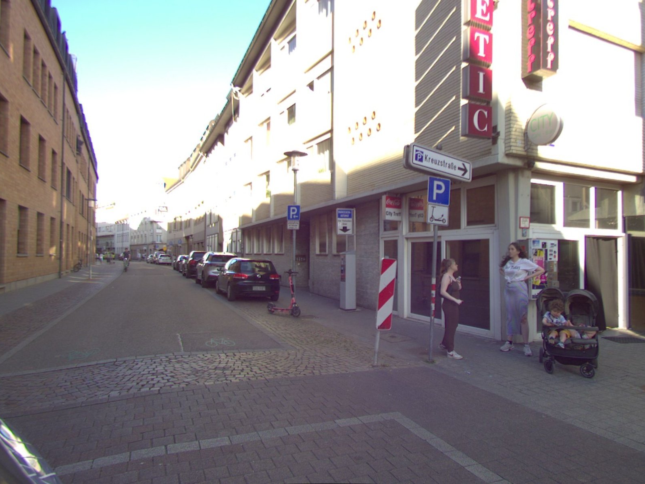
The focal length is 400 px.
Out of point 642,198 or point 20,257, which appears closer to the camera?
point 642,198

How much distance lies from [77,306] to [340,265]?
7.92 meters

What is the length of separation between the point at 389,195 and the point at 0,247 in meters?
15.3

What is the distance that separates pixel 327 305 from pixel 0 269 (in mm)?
12905

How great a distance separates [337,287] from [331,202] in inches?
117

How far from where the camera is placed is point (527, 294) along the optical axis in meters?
6.33

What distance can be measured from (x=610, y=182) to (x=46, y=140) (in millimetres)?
24746

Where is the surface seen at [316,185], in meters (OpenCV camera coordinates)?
(-0.21, -2.01, 14.81)

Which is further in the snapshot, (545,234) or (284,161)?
(284,161)

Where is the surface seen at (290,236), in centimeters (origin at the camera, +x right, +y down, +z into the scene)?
(-148, -24, 1889)

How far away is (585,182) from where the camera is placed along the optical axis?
7.97 meters

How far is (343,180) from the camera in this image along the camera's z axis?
1243 cm

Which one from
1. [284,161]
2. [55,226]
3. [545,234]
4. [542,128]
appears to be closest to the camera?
[542,128]

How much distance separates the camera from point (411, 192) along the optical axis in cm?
989

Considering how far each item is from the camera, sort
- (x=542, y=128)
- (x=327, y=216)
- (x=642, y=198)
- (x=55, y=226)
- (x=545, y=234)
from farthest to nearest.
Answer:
1. (x=55, y=226)
2. (x=327, y=216)
3. (x=642, y=198)
4. (x=545, y=234)
5. (x=542, y=128)

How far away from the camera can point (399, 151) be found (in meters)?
9.97

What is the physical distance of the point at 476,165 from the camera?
6582 mm

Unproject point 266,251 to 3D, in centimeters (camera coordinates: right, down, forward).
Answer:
(-309, 52, 2241)

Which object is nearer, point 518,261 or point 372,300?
point 518,261

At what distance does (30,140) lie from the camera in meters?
18.8

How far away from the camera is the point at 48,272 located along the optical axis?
74.2 feet

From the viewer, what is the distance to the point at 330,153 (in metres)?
14.9

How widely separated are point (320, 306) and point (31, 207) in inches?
601
